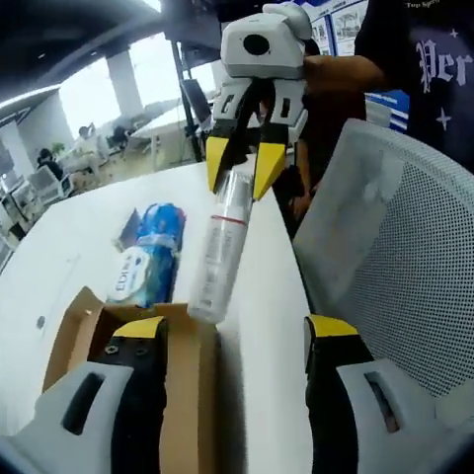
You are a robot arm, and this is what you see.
(1) Compared with the bottle at pixel <226, 232>, does the blue soft tissue pack need the focus ring turned more toward infinity?
Solution: yes
(2) If the image is rotated 180 degrees, which side of the blue soft tissue pack does the bottle at pixel <226, 232> end up on: left or right?
Solution: left
(3) To swap the places of the blue soft tissue pack and the bottle at pixel <226, 232>, which way in the image must the blue soft tissue pack move, right or left?
Solution: right
